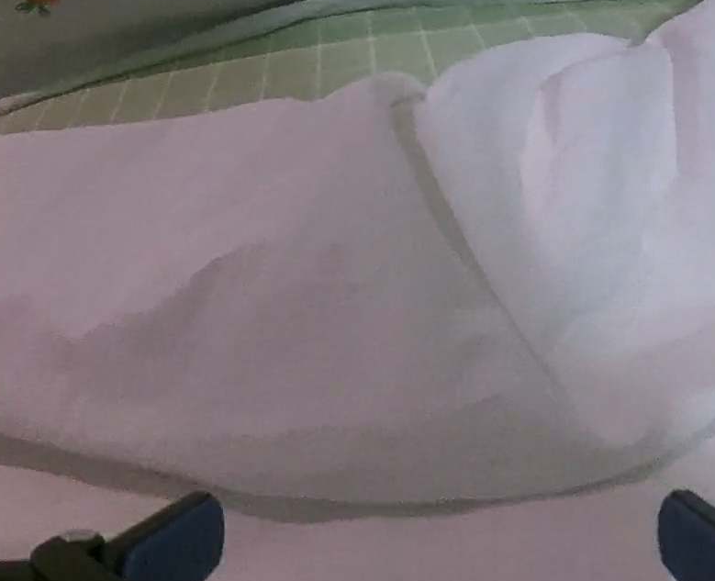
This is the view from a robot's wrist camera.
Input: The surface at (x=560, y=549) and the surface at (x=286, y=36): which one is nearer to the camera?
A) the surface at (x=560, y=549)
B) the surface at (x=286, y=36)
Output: A
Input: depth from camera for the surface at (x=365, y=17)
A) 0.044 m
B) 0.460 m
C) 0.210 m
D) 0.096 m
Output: B
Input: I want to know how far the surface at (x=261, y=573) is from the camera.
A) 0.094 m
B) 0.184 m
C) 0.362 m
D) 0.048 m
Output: B
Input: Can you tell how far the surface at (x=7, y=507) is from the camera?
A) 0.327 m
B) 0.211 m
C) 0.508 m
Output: B
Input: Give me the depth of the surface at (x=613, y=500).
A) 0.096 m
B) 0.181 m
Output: B
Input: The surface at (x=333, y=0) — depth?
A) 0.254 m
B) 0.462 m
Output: B
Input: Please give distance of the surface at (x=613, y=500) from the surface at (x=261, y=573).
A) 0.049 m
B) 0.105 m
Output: B
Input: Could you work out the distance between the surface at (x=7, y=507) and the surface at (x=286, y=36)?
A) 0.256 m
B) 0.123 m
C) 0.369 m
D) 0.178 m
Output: C
